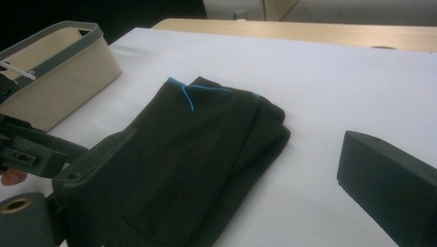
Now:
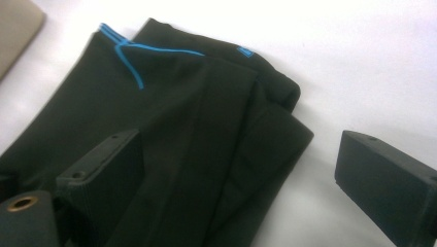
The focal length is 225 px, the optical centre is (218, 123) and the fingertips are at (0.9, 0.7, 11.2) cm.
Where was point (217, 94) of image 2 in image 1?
[239, 108]
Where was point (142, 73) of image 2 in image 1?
[194, 102]
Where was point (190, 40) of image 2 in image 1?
[224, 85]
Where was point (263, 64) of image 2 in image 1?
[264, 100]
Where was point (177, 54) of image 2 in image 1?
[218, 89]
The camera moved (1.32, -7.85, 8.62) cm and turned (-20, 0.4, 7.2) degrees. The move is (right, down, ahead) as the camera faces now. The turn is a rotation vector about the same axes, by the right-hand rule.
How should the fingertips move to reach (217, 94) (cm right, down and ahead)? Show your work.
In image 1: (239, 108)
Lens distortion: small
Corrected for the turn = (239, 108) rotated by (20, -0.4, -7.2) degrees = (232, 21)
Parallax in y = 21 - 94 = -73 px
Pixels from centre = 21 - 123 = -102 px
Depth = (focal length * move down - pixels from centre * move ahead) / parallax = (225 * (-7.85) - (-102) * 8.62) / (-73) = (-1766.25 - (-879.24)) / (-73) = -887.01 / (-73) = 12.2 cm
Right of the camera = (x - centre x) * depth / focal length = (217 - 218) * 12.2 / 225 = -0.1 cm
Down from the camera = (y - centre y) * depth / focal length = (94 - 123) * 12.2 / 225 = -1.6 cm
From the fingertips = (right, down, depth) - fingertips = (-0.1, -1.6, 12.2) - (0.9, 0.7, 11.2) = (-1.0, -2.3, 1.0) cm
If I closed now, would that point be between the fingertips? no
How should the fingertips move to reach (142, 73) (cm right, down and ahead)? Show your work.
In image 1: (194, 102)
Lens distortion: small
Corrected for the turn = (194, 102) rotated by (20, -0.4, -7.2) degrees = (182, 20)
Parallax in y = 20 - 73 = -53 px
Pixels from centre = 20 - 123 = -103 px
Depth = (focal length * move down - pixels from centre * move ahead) / parallax = (225 * (-7.85) - (-103) * 8.62) / (-53) = (-1766.25 - (-887.86)) / (-53) = -878.39 / (-53) = 16.6 cm
Right of the camera = (x - centre x) * depth / focal length = (142 - 218) * 16.6 / 225 = -5.6 cm
Down from the camera = (y - centre y) * depth / focal length = (73 - 123) * 16.6 / 225 = -3.7 cm
From the fingertips = (right, down, depth) - fingertips = (-5.6, -3.7, 16.6) - (0.9, 0.7, 11.2) = (-6.5, -4.4, 5.4) cm
If I closed now, would that point be between the fingertips? no
